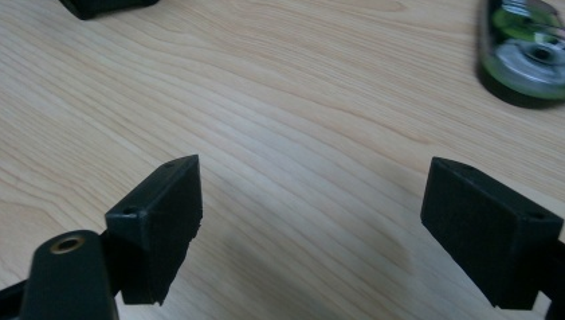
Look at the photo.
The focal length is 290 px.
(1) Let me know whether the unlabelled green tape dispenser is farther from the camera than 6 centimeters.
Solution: Yes
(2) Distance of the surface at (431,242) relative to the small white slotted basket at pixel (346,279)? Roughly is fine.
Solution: Not in this picture
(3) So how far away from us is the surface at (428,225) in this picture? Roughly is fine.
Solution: Approximately 11 centimeters
